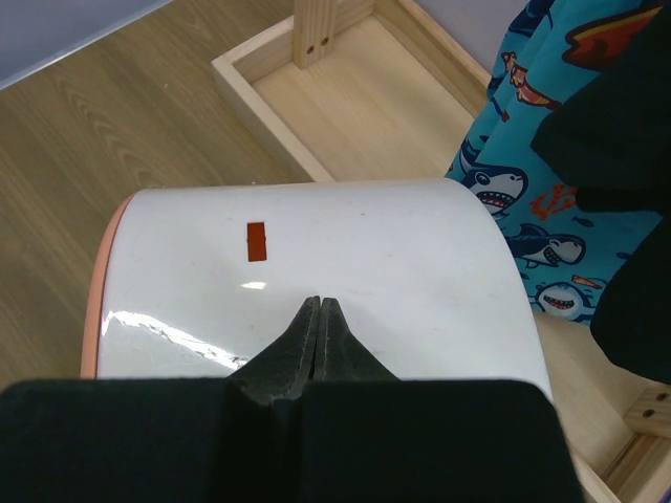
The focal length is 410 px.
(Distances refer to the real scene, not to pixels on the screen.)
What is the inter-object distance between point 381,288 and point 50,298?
36.1cm

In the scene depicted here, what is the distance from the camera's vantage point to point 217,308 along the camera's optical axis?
5.91 inches

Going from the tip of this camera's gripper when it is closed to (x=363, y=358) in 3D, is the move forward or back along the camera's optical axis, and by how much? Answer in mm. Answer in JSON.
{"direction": "back", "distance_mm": 59}

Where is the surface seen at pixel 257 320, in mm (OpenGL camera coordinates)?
(-29, -24, -150)

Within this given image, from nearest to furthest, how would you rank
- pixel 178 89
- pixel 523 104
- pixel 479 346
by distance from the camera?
pixel 479 346 → pixel 523 104 → pixel 178 89

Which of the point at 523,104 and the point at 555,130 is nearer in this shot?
the point at 555,130

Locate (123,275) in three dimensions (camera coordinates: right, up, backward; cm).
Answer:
(-8.0, -0.8, -15.2)

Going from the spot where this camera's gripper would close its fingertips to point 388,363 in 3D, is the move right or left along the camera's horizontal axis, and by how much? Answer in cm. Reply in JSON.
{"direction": "right", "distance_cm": 2.4}

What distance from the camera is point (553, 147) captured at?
0.136m

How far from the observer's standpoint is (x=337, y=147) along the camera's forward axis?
453 millimetres

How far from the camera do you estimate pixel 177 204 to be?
0.599 feet

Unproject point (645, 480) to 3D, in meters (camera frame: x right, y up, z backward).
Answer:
(0.261, -0.192, -0.346)

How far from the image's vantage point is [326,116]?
18.21 inches

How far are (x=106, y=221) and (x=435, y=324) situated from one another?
37.1 centimetres

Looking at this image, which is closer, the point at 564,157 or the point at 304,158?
the point at 564,157

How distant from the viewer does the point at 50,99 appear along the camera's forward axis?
438mm

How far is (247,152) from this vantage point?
0.444 meters

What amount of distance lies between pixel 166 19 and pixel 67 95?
5.75 inches

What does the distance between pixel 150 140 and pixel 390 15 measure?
0.315m

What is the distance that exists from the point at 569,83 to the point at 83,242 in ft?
1.372

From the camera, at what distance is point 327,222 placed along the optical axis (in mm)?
176

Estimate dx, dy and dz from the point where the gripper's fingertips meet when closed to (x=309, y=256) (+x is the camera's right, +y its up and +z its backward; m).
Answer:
(-0.005, 0.019, -0.015)

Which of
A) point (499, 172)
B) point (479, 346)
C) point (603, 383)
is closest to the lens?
point (479, 346)

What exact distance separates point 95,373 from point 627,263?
20.5 centimetres

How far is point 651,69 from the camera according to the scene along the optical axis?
0.361ft

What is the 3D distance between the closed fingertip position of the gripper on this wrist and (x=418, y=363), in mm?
41

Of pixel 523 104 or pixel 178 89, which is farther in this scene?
pixel 178 89
